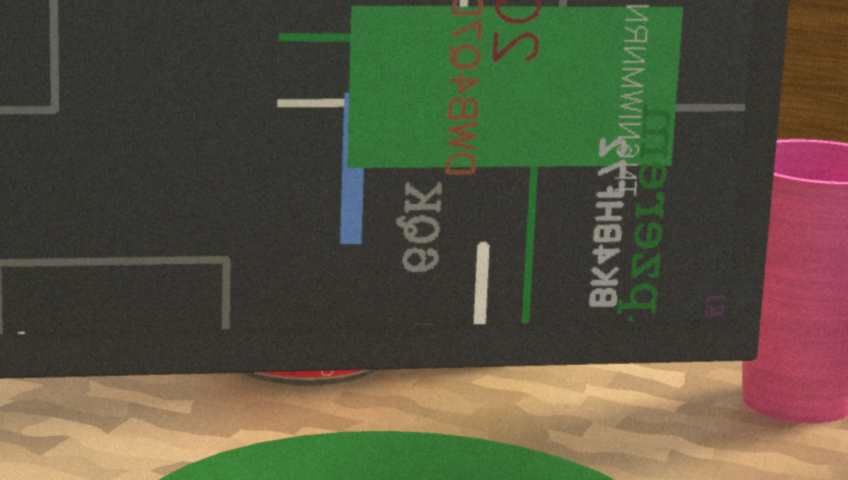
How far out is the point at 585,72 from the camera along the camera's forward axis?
522 mm

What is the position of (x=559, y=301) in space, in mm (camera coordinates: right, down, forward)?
(33, 15, 539)

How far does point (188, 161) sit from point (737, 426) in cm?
41.9

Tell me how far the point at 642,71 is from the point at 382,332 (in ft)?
0.293

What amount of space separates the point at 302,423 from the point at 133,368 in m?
0.342

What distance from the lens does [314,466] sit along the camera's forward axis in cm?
79.1

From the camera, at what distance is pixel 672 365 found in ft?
3.091

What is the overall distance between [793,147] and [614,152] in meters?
0.390

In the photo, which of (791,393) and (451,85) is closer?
(451,85)

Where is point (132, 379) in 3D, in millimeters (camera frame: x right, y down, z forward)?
(-120, 58, 902)

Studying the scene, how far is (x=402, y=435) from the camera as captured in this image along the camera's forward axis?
2.656ft

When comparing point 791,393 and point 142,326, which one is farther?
point 791,393

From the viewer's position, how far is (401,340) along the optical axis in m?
0.535

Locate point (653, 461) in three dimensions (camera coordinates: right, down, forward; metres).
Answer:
(0.088, 0.085, 0.842)

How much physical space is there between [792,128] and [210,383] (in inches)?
40.21

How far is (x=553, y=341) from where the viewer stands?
542 millimetres

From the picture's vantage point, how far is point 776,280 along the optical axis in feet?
2.844

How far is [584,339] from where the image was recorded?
54.3cm

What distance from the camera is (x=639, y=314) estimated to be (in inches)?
21.38

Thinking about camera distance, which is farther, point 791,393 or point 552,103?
point 791,393

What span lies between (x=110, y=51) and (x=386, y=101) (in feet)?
0.215
